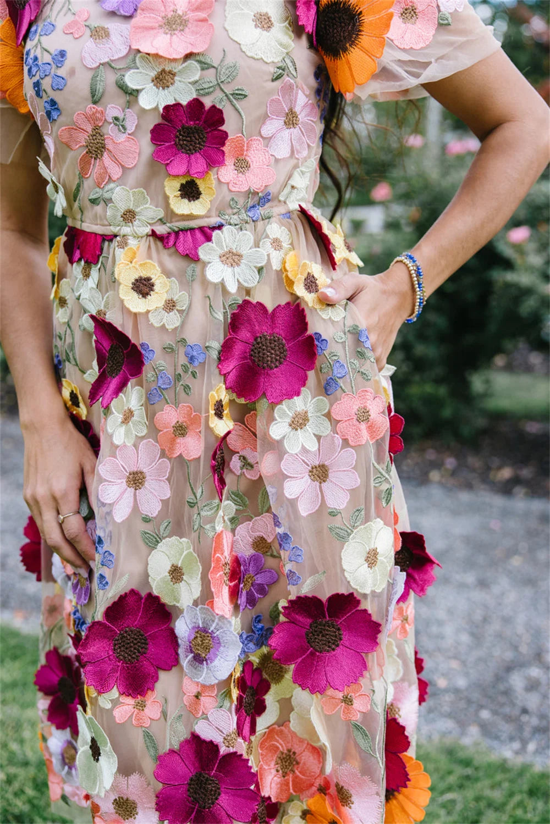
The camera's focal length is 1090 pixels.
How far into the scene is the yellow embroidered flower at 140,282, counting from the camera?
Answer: Measured from the camera, the yellow embroidered flower at 140,282 is 1020 mm away.
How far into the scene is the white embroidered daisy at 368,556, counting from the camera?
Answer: Measured from the camera, the white embroidered daisy at 368,556 is 1033 mm away.
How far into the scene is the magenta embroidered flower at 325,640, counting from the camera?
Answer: Measured from the camera, the magenta embroidered flower at 325,640 is 1030 mm away.
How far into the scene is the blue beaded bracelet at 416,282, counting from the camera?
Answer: Measured from the camera, the blue beaded bracelet at 416,282 is 1108 mm away.
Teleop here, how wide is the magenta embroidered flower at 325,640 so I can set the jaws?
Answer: A gripper closing on the magenta embroidered flower at 325,640 needs an opening of about 104 mm.
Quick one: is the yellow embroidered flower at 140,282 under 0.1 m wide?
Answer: Yes.
